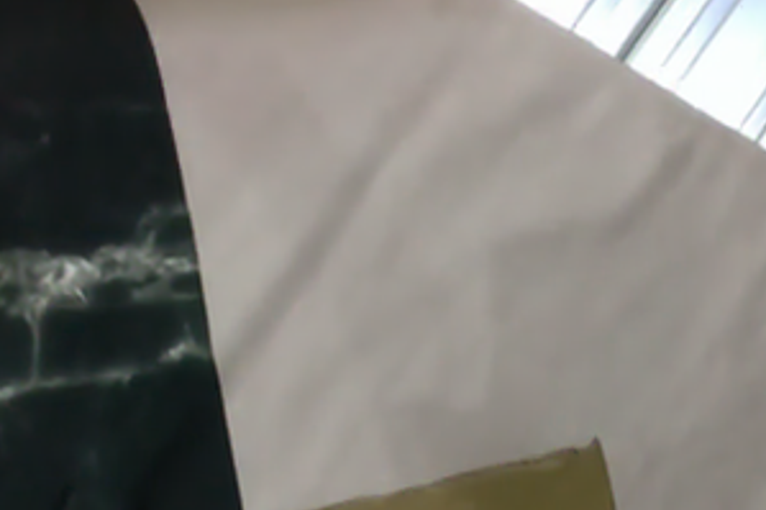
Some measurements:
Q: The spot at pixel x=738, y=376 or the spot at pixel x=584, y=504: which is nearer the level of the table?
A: The spot at pixel x=738, y=376 is lower.
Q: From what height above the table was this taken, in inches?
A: It's 18.2 inches up.
